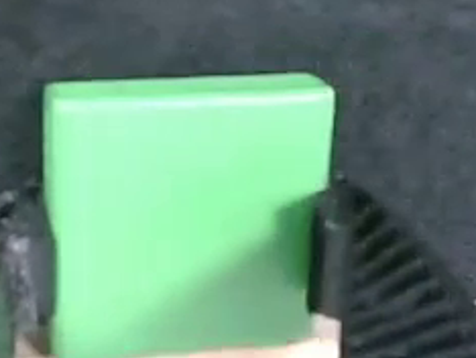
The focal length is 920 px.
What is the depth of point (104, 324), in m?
0.120
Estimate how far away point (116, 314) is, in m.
0.120
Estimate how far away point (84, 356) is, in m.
0.122
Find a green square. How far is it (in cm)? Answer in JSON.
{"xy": [184, 192], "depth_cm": 11.7}
